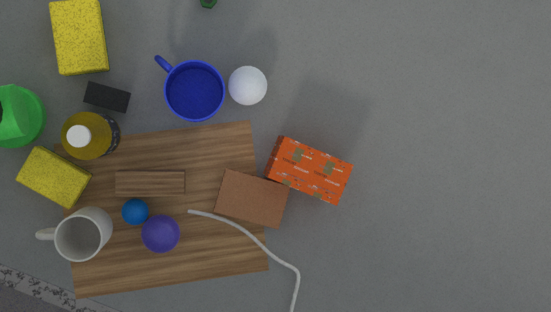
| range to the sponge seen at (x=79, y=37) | 37.8 inches. |
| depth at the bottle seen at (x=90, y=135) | 33.3 inches. |
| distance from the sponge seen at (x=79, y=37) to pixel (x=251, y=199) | 14.6 inches. |
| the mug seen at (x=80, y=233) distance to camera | 39.6 inches. |
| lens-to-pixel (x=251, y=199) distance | 40.2 inches. |
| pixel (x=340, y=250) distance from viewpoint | 41.8 inches. |
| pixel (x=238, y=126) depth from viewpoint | 40.7 inches. |
